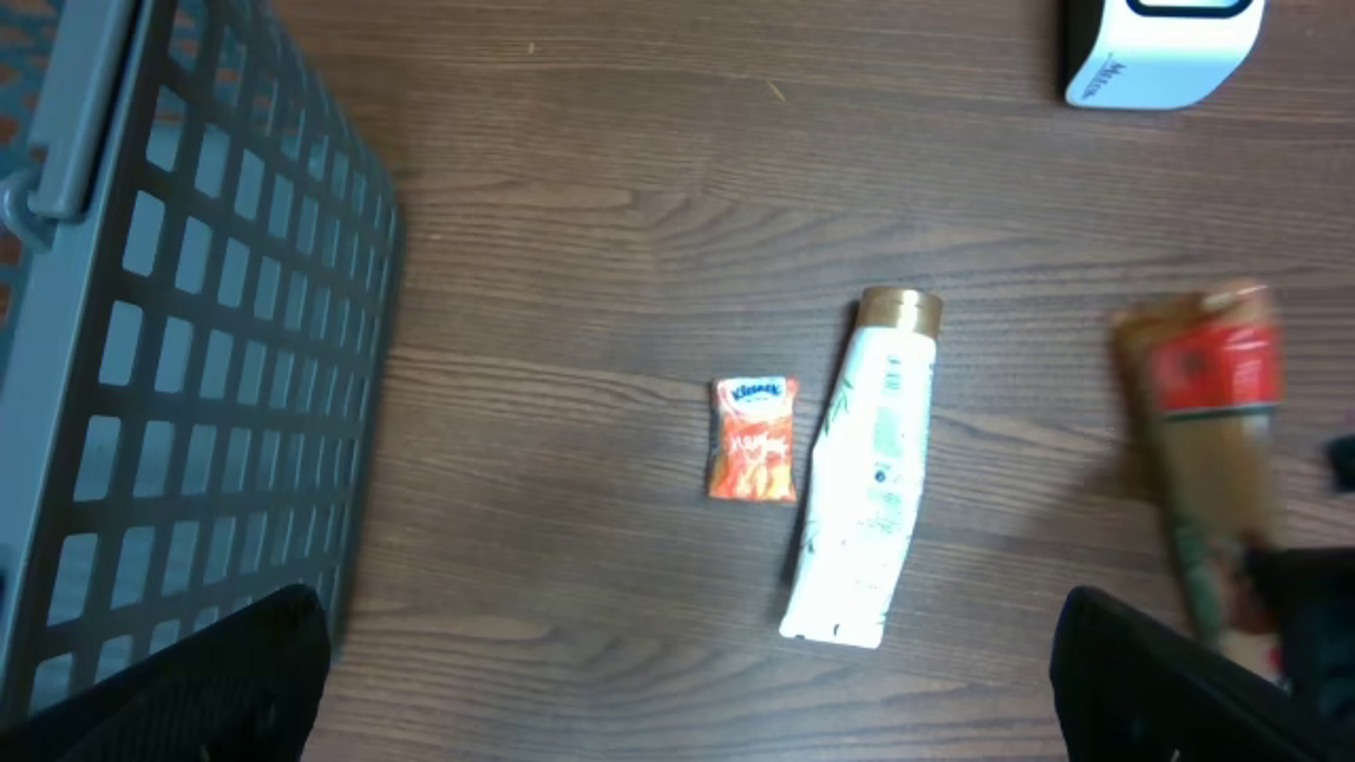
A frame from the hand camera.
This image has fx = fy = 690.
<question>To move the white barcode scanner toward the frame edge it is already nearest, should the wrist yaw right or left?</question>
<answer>Left.</answer>
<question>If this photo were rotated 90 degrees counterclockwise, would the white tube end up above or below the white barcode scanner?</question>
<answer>Below.</answer>
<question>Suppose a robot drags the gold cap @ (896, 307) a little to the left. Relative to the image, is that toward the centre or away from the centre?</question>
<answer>Toward the centre.</answer>
